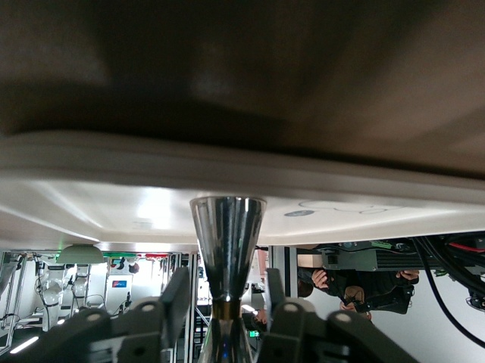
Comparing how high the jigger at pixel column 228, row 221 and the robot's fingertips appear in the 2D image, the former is higher.
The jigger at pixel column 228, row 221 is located 2 inches from the end effector's fingertips.
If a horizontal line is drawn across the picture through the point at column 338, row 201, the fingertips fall below it.
